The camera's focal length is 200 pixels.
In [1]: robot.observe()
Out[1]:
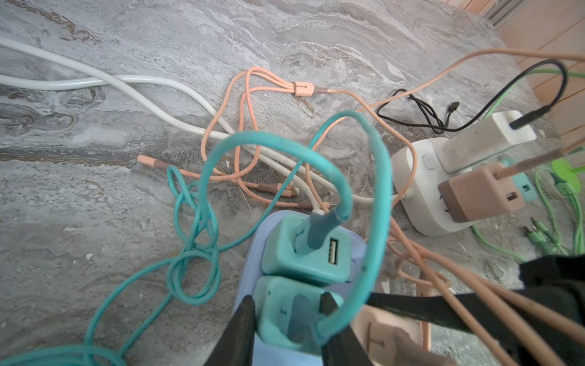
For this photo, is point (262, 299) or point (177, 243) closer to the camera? point (262, 299)
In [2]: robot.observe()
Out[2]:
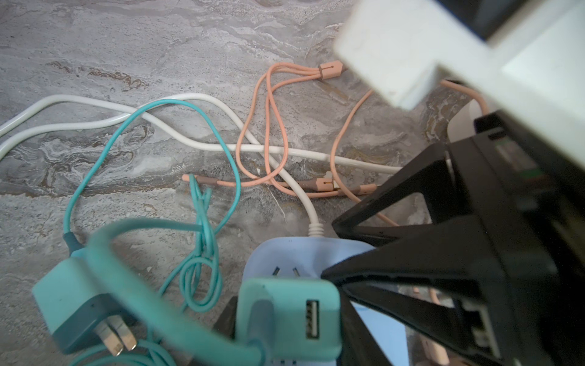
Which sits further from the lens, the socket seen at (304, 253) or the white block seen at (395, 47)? socket
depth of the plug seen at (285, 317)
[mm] 77
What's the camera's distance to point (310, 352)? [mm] 75
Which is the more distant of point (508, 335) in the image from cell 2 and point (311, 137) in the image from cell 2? point (311, 137) in the image from cell 2
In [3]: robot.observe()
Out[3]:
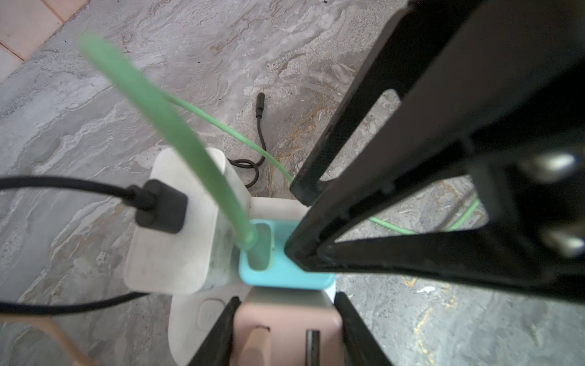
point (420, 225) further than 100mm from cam yes
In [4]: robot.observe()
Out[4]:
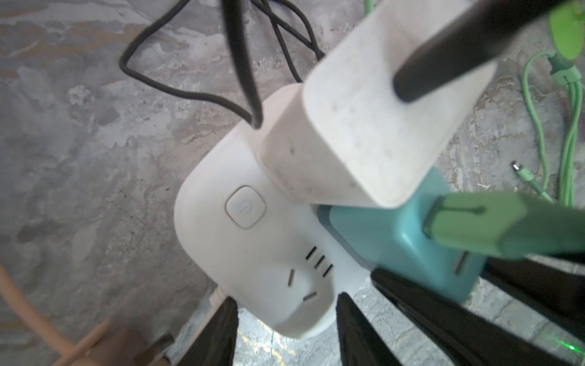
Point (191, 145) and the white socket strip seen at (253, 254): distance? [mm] 64
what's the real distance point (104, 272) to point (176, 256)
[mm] 31
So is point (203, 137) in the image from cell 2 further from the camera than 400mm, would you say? no
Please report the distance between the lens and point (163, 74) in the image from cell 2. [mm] 224
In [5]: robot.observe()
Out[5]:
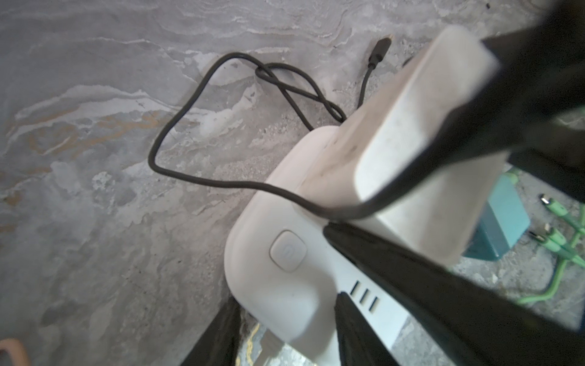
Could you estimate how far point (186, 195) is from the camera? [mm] 114
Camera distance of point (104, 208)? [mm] 105
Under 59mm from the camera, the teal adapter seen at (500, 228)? no
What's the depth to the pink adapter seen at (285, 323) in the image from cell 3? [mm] 73
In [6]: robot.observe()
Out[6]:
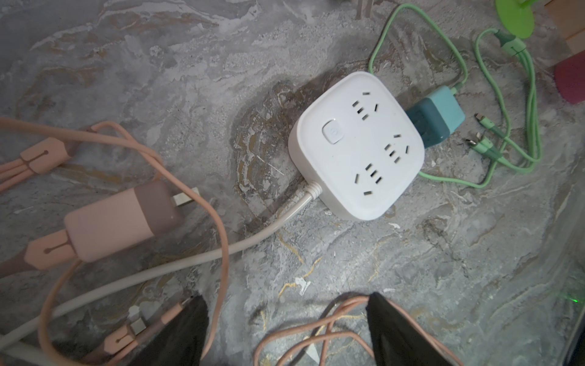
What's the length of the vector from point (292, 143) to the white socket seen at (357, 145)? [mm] 51
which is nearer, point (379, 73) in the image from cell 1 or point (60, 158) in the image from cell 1 point (60, 158) in the image from cell 1
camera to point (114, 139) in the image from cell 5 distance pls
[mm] 109
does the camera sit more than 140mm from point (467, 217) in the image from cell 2 no
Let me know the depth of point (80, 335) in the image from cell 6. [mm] 129
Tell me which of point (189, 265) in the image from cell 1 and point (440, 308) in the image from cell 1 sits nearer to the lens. point (440, 308) in the image from cell 1
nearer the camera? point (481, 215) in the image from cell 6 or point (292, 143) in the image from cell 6 point (292, 143) in the image from cell 6
